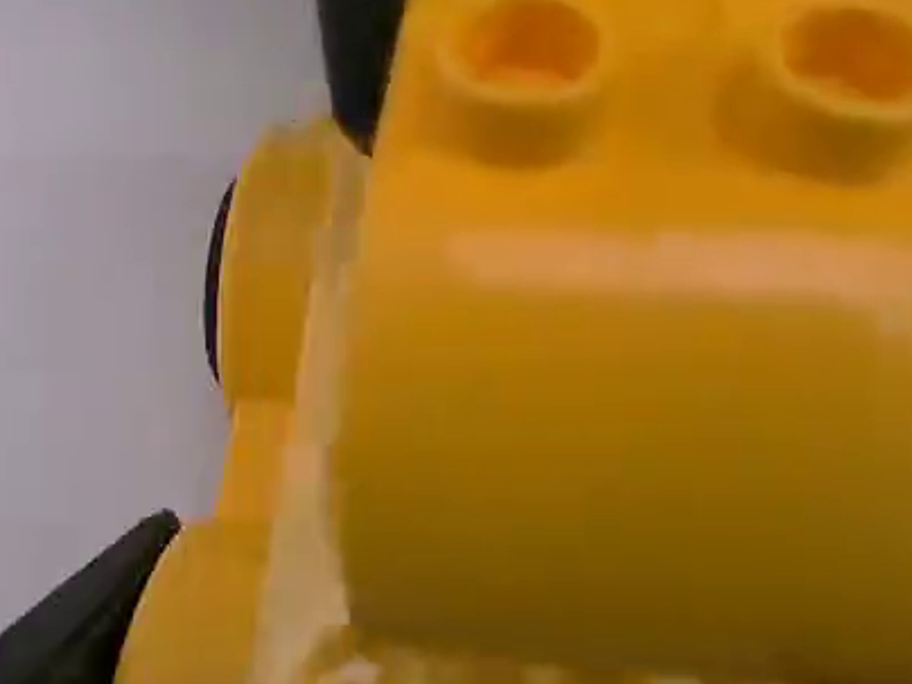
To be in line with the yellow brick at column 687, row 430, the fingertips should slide 10 mm right.
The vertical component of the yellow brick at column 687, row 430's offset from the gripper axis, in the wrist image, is 47 mm up.
